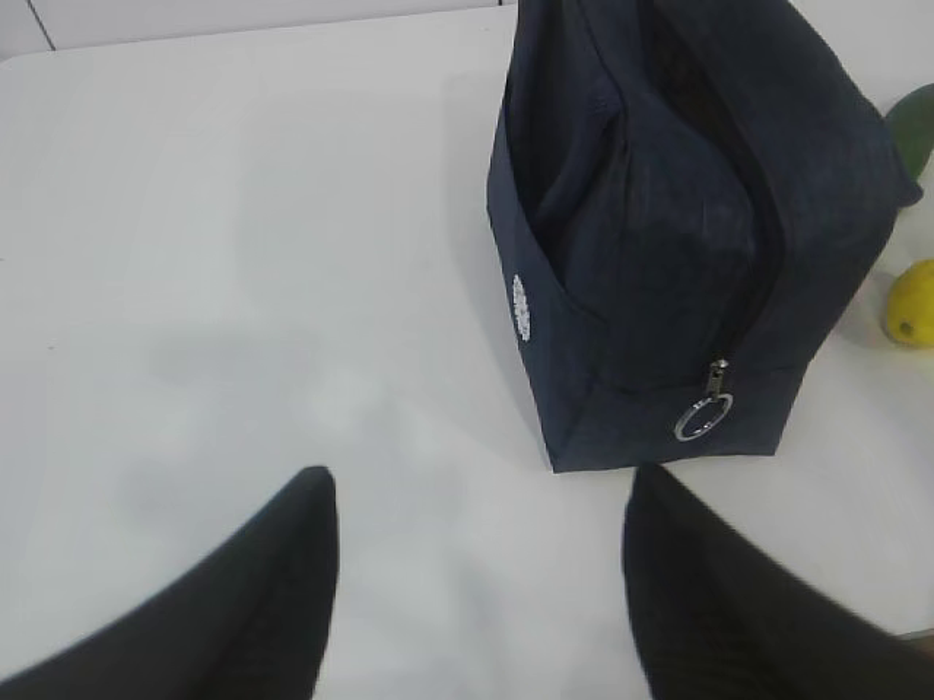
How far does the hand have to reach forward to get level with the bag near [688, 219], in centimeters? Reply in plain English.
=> The forward distance from the fingertips along the approach axis to the bag near [688, 219] is 14.3cm.
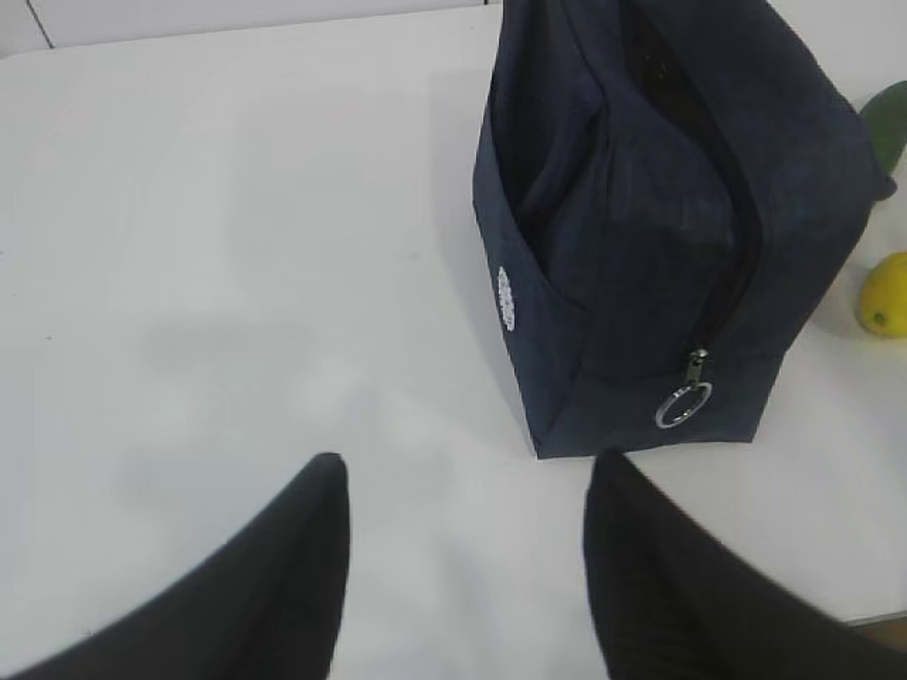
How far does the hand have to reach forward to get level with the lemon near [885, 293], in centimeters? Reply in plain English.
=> The forward distance from the fingertips along the approach axis to the lemon near [885, 293] is 27.6cm.
